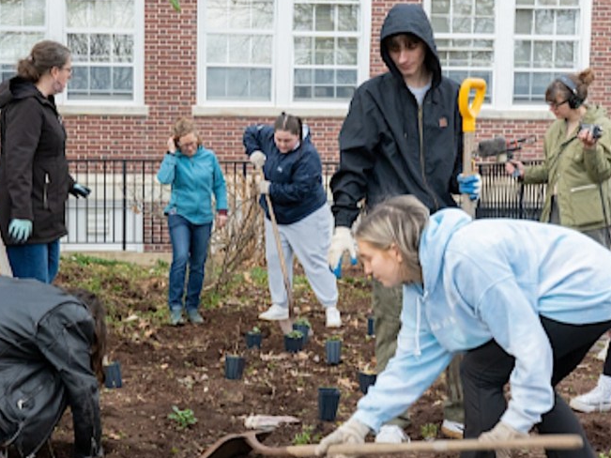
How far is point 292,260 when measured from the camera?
27.7ft

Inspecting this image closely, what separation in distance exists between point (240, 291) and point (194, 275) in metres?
1.57

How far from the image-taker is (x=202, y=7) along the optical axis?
1474 cm

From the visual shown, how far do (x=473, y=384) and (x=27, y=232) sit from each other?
9.66 ft

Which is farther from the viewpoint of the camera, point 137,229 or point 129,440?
point 137,229

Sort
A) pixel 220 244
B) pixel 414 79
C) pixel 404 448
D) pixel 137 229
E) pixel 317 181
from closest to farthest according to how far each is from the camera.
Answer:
pixel 404 448
pixel 414 79
pixel 317 181
pixel 220 244
pixel 137 229

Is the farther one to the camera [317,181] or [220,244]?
[220,244]

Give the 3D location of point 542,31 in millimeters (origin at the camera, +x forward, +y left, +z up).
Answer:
(15700, -3544, 2956)

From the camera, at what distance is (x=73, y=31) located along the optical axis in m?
14.5

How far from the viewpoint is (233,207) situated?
33.2 feet

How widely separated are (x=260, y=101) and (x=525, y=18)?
418cm

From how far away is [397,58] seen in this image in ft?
16.0

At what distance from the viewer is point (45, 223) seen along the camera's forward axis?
5.90 meters

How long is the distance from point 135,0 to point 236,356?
900 cm

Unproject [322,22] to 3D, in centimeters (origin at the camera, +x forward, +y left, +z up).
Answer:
(1517, -24, 304)

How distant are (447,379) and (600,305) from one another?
5.52 feet

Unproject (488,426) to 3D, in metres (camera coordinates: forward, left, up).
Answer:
(3.75, -0.66, -0.72)

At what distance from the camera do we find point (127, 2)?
14.5 meters

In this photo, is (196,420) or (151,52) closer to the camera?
(196,420)

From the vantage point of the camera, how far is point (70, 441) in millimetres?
4881

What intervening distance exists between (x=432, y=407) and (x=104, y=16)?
1022 cm

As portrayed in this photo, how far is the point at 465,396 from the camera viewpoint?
12.8ft

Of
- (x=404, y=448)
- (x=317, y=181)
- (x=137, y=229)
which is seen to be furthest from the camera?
(x=137, y=229)
